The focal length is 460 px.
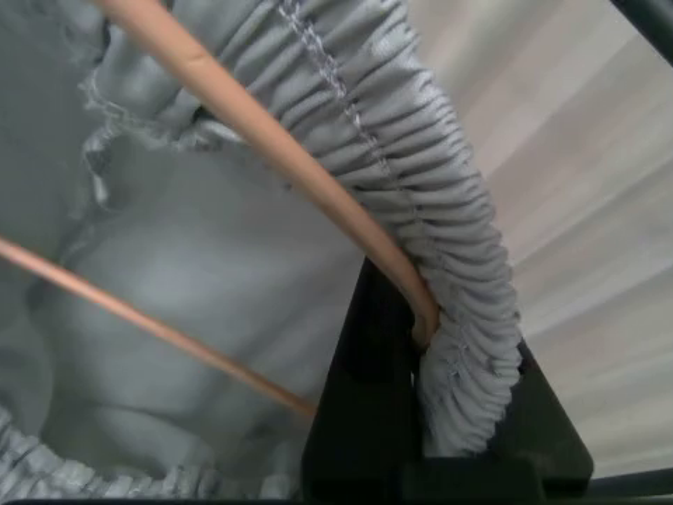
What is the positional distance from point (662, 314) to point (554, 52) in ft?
1.942

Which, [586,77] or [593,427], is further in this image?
[593,427]

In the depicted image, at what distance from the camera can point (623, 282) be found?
36.23 inches

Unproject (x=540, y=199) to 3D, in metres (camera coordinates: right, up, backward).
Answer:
(0.441, 0.115, -0.950)

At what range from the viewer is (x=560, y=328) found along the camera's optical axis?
1077 millimetres

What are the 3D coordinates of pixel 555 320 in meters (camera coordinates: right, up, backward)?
(0.533, -0.165, -1.065)

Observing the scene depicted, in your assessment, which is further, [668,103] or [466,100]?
[466,100]

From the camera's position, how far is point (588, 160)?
0.848 metres

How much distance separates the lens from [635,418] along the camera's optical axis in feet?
3.461

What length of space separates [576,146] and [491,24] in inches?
11.46

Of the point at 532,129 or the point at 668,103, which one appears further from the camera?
the point at 532,129

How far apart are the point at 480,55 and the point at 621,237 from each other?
18.57 inches

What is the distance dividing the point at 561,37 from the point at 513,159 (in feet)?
0.825

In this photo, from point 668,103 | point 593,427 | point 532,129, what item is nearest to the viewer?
point 668,103

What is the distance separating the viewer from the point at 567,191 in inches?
35.64

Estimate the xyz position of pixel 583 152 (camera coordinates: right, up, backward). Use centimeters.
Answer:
(48.2, 19.7, -84.6)

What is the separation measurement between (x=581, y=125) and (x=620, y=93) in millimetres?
87

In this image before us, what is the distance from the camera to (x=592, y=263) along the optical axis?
0.939 meters

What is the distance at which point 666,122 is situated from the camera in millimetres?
733

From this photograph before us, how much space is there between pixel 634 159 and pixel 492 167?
0.928ft

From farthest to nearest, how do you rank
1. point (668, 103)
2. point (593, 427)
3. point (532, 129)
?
point (593, 427), point (532, 129), point (668, 103)

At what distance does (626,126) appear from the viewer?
77.7 cm

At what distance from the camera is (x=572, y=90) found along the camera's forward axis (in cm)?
81.0
